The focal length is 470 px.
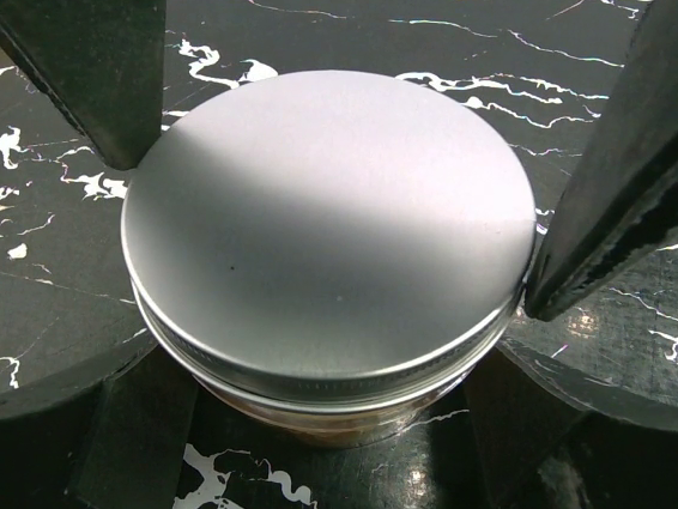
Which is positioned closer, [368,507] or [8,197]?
[368,507]

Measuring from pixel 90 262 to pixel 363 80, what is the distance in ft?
0.381

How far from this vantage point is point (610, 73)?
22.4 cm

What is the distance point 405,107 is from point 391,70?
124 mm

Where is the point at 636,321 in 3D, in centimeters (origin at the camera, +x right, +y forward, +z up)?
(10.3, 15.9, -2.3)

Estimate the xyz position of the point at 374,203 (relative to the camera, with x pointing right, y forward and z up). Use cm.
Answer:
(0.7, 9.3, 1.0)

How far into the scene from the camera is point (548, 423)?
0.262 ft

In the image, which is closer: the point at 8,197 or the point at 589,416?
the point at 589,416

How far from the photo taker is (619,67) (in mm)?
227

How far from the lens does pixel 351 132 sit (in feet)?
0.341

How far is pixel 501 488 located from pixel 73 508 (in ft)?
0.270

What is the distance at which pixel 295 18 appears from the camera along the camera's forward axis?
0.238 meters

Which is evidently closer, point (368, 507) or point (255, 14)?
point (368, 507)

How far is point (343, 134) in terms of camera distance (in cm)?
10.3

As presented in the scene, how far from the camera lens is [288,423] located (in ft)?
0.315

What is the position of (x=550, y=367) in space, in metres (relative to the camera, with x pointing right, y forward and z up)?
(0.050, 0.109, -0.027)

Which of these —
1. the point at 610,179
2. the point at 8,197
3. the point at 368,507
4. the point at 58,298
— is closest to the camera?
the point at 610,179

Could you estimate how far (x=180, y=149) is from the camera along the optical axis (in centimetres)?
10.0

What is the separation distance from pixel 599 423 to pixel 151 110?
10.4 centimetres

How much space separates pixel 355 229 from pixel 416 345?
0.083 feet

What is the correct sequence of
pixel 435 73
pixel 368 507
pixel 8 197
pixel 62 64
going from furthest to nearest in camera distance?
pixel 435 73
pixel 8 197
pixel 368 507
pixel 62 64

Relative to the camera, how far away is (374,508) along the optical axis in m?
0.128

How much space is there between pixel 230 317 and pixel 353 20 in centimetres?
20.7
